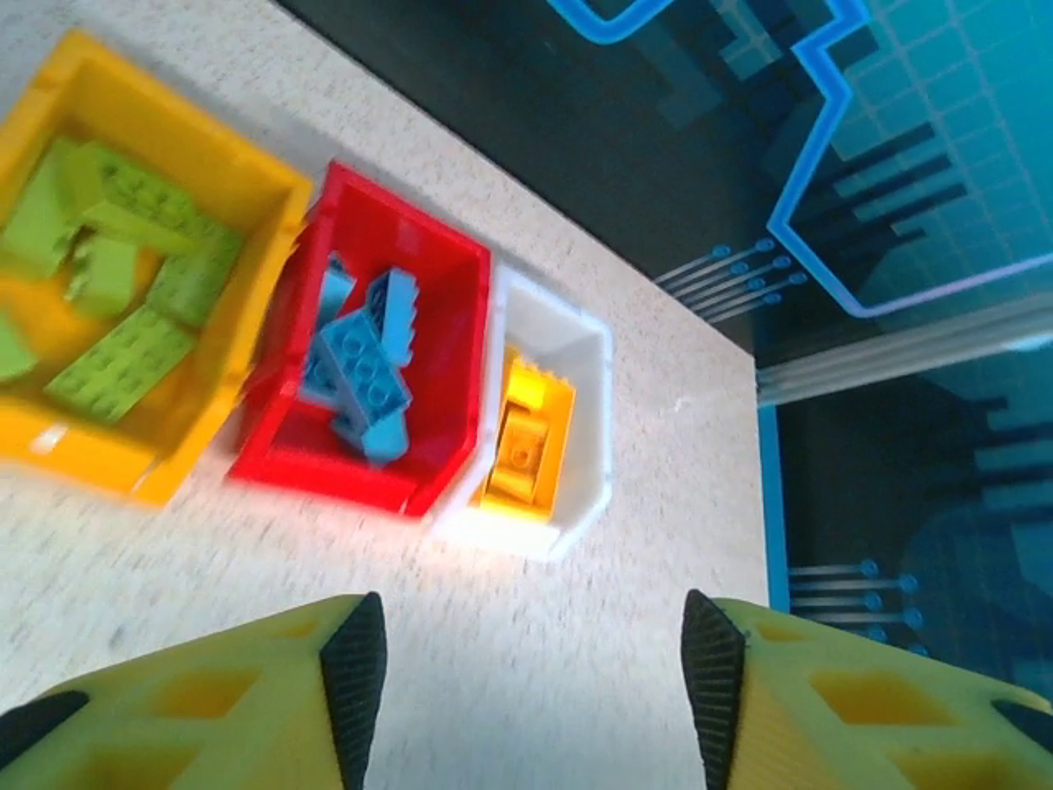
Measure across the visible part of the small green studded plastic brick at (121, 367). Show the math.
True span ≈ 3.2 cm
Edges: (99, 341), (144, 394)
Span in the image = √((144 - 99)² + (394 - 341)²) = 70 px
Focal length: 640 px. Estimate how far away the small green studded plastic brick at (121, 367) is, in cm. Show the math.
Depth = focal length · true span / span in the image = 640 · 3.2 / 70 = 29.3 cm
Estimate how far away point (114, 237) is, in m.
0.31
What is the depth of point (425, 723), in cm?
39.9
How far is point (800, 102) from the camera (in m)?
0.50
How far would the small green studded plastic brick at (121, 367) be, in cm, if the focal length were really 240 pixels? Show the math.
Depth = focal length · true span / span in the image = 240 · 3.2 / 70 = 11.0 cm
